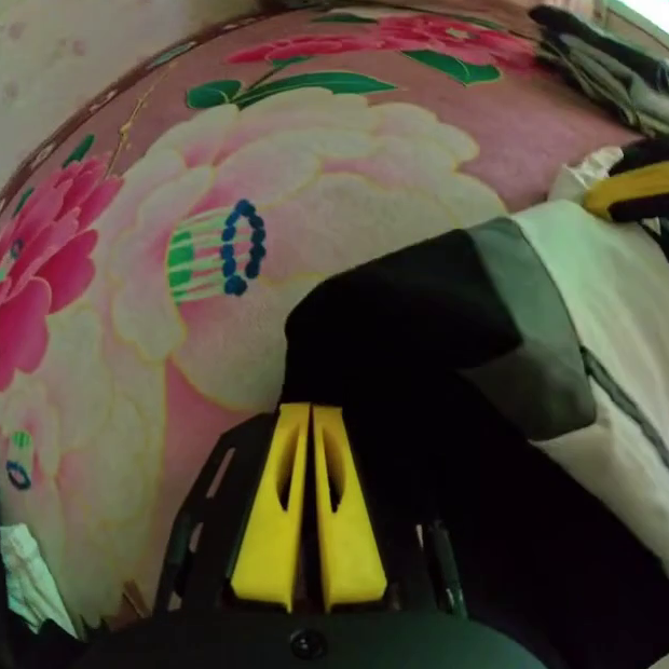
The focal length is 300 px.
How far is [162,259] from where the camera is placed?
0.803 feet

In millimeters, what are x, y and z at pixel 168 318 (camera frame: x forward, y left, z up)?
(215, 126, 17)

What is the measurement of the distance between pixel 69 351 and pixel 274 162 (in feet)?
0.87

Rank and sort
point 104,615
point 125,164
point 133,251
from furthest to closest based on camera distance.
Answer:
point 125,164 > point 133,251 > point 104,615

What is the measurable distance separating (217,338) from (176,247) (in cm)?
11.1

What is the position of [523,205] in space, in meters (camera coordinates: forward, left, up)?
(0.218, -0.152, 0.112)

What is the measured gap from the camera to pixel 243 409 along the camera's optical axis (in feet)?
0.58

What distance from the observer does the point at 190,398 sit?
18.4cm

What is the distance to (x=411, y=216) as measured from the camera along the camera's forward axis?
0.22 m

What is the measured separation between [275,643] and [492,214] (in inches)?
10.61

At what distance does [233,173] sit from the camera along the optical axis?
27.9 cm

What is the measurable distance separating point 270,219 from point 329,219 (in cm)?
4.8

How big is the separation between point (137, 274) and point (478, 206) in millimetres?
290

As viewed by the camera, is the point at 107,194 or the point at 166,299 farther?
the point at 107,194

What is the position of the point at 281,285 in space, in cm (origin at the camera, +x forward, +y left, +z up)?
(21.1, 3.6, 3.5)

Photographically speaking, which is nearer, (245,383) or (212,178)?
(245,383)

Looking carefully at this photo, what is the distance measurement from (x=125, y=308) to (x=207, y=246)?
3.50 inches

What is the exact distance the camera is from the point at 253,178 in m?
0.27

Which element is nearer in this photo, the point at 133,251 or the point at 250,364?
the point at 250,364

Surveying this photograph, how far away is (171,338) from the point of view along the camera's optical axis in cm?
20.7

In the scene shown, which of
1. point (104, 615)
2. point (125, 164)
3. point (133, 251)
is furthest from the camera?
point (125, 164)

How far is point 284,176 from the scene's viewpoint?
0.863 feet

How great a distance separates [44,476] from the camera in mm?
174
